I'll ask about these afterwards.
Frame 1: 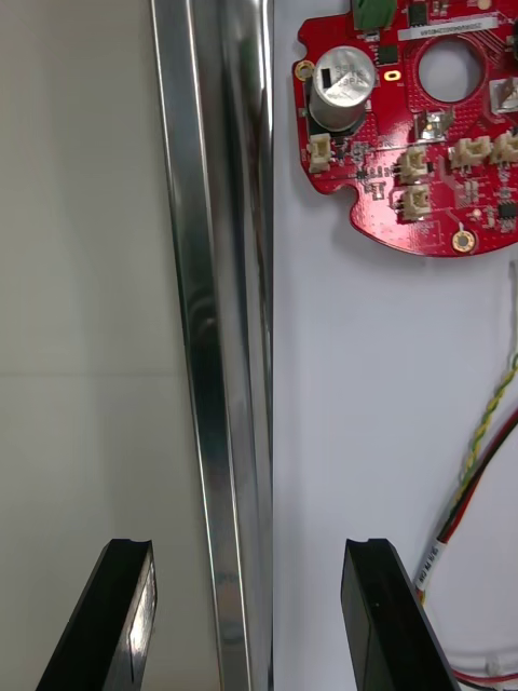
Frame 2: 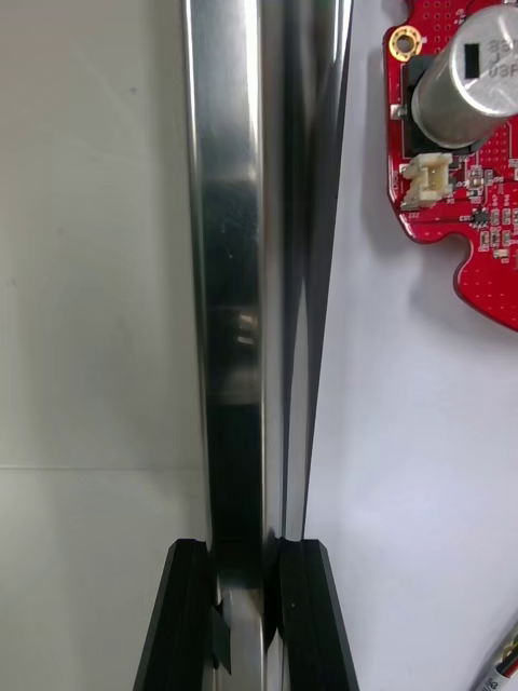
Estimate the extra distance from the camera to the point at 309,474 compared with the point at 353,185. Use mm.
20
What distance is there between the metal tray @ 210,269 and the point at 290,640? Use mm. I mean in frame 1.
163
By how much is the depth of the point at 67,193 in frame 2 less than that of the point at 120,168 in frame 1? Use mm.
49
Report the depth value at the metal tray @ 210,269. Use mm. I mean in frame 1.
116
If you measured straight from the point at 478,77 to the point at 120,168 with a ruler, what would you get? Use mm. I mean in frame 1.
114
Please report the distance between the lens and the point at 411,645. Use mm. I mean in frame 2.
130
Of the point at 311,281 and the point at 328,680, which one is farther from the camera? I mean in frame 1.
point at 328,680
